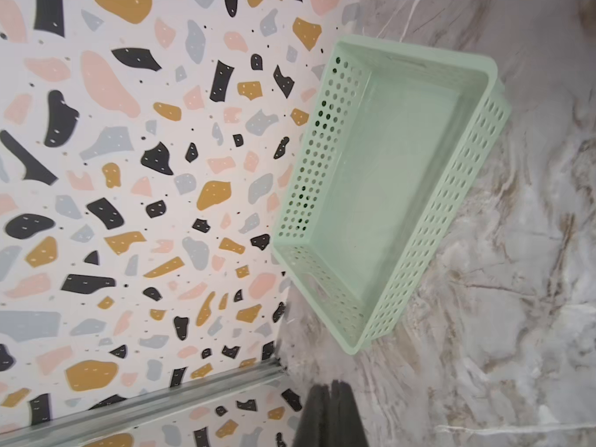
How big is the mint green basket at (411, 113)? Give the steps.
Actual size ~ 33.5 cm
Opposite edges: (305, 296), (439, 49)
Size in the image = sqrt((439 - 305)**2 + (296 - 49)**2) = 281 px
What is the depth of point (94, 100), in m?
0.36
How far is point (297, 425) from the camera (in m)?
0.60
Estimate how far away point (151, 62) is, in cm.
37.6
